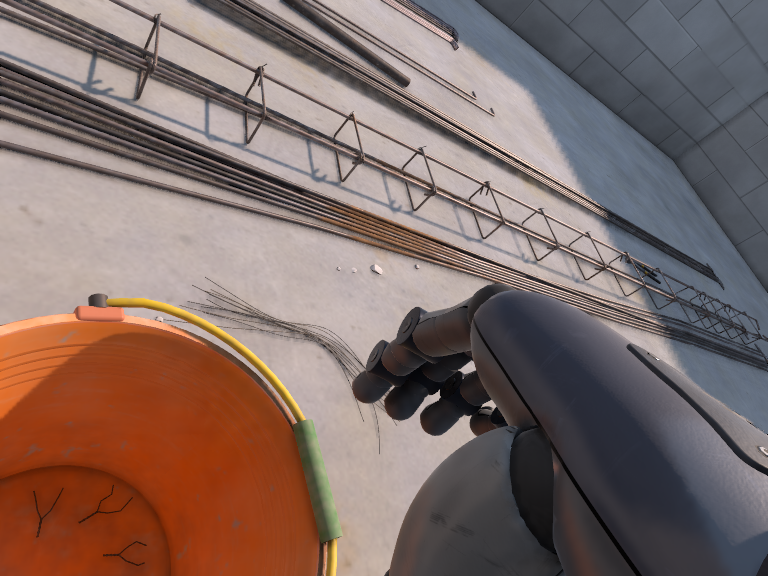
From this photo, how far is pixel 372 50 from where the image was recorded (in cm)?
144.4

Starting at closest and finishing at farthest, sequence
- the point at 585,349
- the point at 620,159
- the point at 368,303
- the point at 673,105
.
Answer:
the point at 585,349 < the point at 368,303 < the point at 620,159 < the point at 673,105

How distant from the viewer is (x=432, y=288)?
3.199 feet

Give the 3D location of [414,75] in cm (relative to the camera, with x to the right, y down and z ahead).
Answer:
(9.3, -64.6, 154.2)

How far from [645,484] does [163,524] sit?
509mm

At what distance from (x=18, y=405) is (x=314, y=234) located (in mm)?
534

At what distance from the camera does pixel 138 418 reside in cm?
42.7

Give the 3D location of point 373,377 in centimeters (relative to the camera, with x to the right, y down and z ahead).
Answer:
(-0.4, 3.6, 20.2)

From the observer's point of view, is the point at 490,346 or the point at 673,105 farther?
the point at 673,105

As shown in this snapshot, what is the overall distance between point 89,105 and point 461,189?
33.89 inches

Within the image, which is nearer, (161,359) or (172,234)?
(161,359)

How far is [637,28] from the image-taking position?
9.984ft

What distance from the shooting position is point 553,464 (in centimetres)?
8.8

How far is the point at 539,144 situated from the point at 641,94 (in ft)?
6.73

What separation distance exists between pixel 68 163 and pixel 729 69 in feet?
13.59

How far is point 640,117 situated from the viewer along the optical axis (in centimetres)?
365.7

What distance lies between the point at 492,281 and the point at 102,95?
2.643 ft

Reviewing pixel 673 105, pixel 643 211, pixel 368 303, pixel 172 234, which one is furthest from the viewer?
pixel 673 105

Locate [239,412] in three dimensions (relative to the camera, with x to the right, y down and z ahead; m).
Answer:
(-0.115, 0.099, 0.404)

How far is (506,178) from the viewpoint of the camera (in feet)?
5.08

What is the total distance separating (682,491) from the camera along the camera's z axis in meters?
0.07

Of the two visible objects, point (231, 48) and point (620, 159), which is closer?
point (231, 48)

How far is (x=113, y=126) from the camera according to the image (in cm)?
70.1
